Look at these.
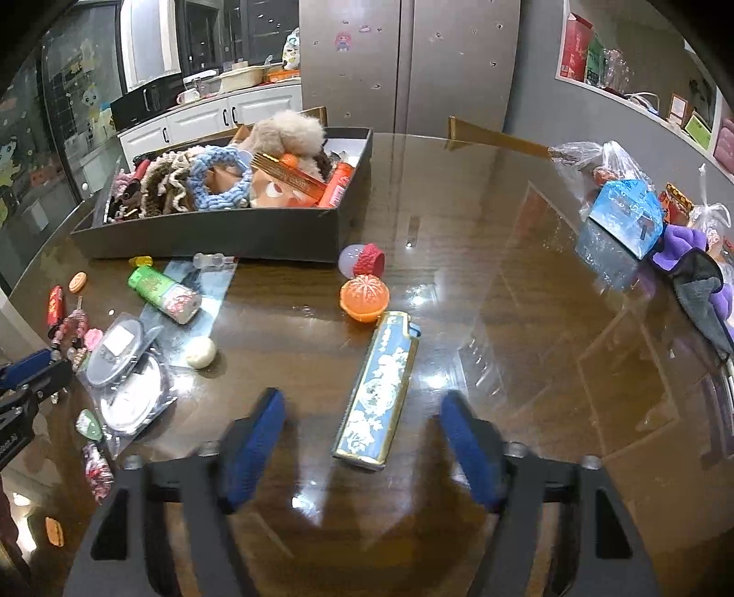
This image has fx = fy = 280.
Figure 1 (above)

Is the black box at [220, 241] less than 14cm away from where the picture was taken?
Nope.
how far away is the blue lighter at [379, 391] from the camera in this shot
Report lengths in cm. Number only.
11.9
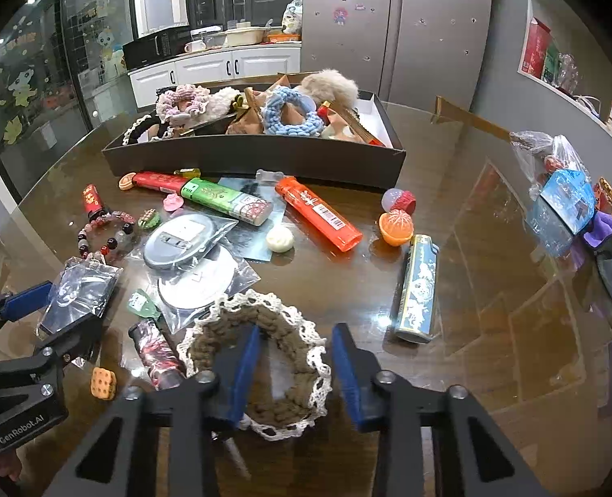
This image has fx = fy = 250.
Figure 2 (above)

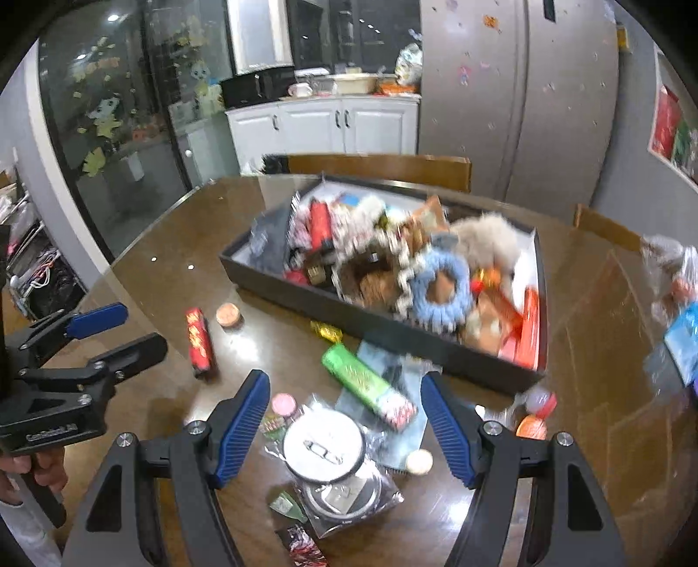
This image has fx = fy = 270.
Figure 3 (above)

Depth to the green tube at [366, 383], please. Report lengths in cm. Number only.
19.1
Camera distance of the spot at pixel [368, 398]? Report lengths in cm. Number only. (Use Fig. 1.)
11.7
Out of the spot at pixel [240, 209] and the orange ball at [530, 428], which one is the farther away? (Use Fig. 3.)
spot at pixel [240, 209]
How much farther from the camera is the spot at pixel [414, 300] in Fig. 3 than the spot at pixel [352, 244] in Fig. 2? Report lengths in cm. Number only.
3.1
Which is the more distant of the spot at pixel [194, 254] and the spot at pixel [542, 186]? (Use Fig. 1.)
spot at pixel [542, 186]
